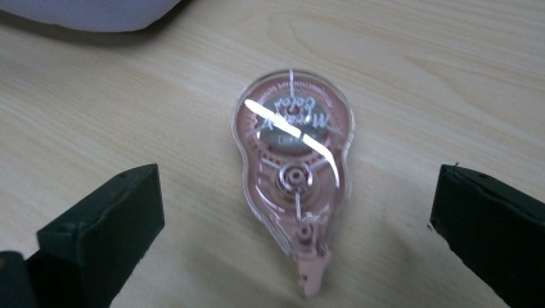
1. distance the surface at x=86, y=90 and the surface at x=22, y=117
1.3 inches
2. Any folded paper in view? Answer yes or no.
no
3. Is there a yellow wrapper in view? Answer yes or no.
no
